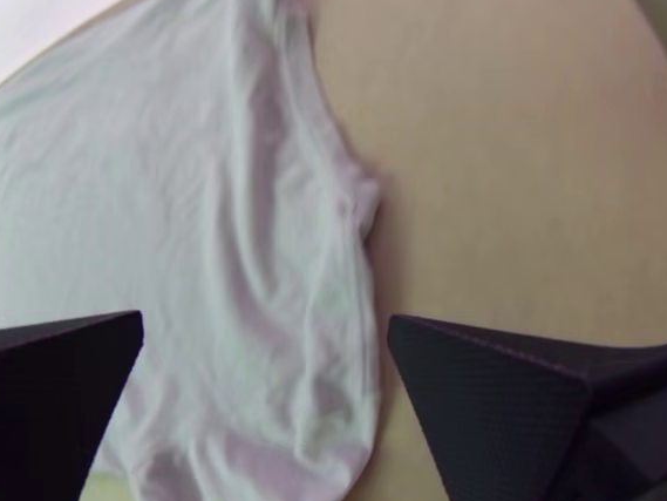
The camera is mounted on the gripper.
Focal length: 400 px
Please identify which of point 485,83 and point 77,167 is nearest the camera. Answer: point 485,83
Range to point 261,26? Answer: 32.3 centimeters
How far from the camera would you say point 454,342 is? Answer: 8.2 centimeters
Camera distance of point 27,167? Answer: 38.0 centimeters
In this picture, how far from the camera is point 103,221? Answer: 33.1 centimeters
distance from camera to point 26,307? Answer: 34.3 centimeters
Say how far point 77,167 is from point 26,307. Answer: 16.9 centimeters
